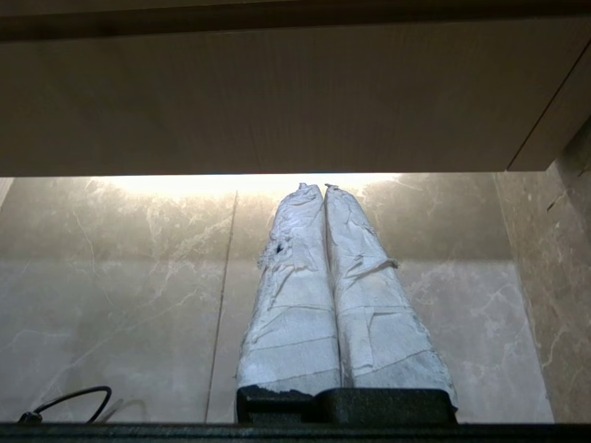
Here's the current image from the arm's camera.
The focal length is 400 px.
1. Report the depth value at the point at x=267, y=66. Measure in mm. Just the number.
474
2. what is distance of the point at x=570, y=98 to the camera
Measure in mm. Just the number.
502
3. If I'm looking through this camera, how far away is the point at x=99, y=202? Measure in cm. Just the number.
88.2
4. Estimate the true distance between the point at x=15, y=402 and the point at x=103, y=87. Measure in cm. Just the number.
58.3
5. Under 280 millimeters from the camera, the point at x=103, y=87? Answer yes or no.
no
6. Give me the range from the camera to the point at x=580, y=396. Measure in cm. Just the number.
56.6
